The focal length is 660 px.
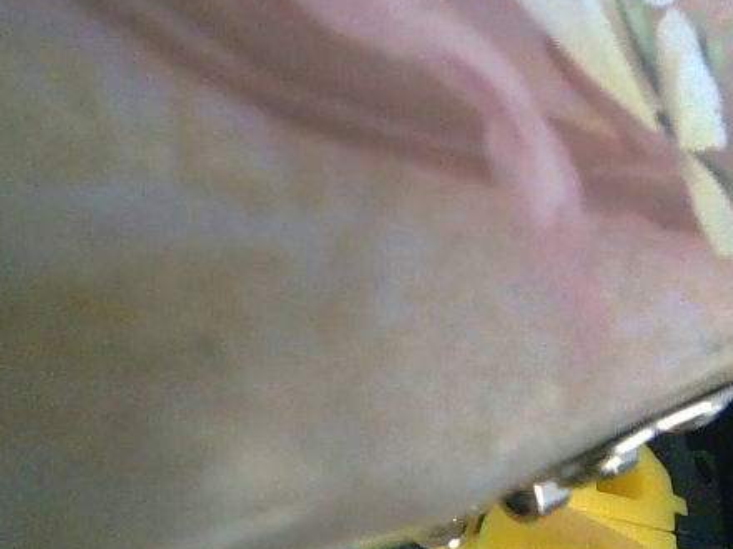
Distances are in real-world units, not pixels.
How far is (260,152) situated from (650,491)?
0.372ft

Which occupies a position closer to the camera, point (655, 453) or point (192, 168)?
point (192, 168)

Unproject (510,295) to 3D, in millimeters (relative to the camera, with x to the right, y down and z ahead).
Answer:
(13, 2, 60)

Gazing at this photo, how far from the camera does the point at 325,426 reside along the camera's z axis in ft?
0.16

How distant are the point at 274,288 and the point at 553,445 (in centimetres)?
3.1

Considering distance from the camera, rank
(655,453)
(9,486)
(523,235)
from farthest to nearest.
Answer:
1. (655,453)
2. (523,235)
3. (9,486)

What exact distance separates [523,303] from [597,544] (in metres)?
0.03

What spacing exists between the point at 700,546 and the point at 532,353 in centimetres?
9.5

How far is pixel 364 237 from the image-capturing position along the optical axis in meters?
0.05

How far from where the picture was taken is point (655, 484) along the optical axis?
12.9 cm

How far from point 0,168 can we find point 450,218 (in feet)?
0.12

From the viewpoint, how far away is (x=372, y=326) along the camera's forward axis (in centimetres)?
5.2

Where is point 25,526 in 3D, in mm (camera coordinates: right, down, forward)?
(-19, 14, 36)

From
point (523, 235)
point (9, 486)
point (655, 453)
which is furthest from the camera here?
point (655, 453)

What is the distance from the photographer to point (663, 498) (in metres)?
0.13

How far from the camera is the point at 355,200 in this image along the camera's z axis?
0.175 feet

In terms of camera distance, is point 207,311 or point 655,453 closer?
point 207,311

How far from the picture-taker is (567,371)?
63 millimetres

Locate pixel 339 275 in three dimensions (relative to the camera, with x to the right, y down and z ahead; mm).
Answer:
(-2, 0, 51)

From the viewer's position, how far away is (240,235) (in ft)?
0.16

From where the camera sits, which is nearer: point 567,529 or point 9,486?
point 9,486

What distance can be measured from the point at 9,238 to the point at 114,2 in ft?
0.06

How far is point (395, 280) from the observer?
54mm
